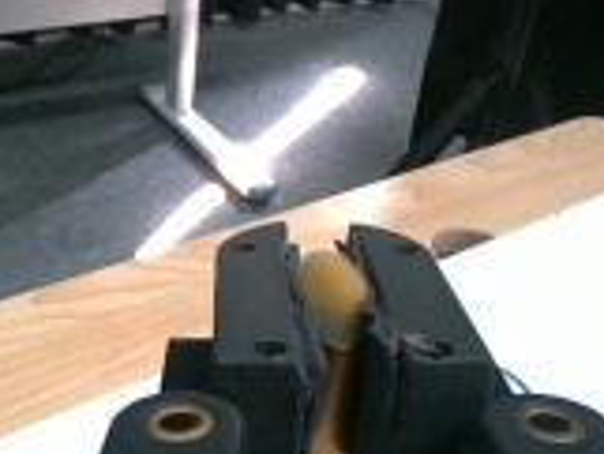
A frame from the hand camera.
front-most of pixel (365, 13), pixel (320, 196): Pixel (320, 196)
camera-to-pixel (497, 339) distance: 1.2 ft
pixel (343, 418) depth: 0.3 ft
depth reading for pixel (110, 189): 5.3 ft
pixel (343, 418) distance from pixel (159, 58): 7.1 ft
